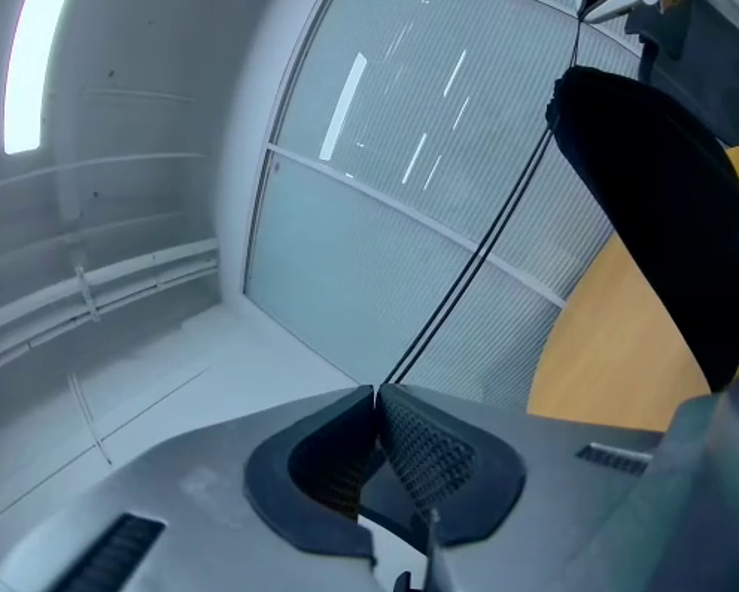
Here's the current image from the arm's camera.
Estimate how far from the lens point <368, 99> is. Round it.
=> Around 0.77 m.
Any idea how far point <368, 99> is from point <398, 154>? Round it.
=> Somewhere around 0.30 m.
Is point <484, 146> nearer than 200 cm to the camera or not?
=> yes
